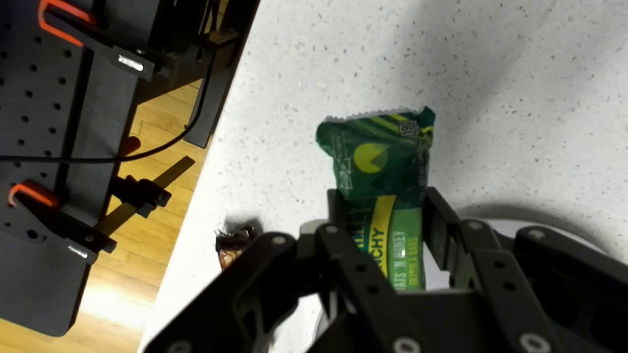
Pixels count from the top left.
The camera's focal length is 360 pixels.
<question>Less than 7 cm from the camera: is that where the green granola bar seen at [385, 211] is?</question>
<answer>No</answer>
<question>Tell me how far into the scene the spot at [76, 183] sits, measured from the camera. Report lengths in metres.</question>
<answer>About 0.368 m from the camera.</answer>
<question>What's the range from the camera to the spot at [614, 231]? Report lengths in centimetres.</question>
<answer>It's roughly 26.8 cm from the lens.</answer>
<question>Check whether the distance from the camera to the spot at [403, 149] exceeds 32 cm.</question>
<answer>No</answer>
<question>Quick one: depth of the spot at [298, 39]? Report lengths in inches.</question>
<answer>The depth is 8.9 in.</answer>
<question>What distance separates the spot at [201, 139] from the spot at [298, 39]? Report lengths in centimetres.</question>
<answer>Close to 97.2 cm.</answer>
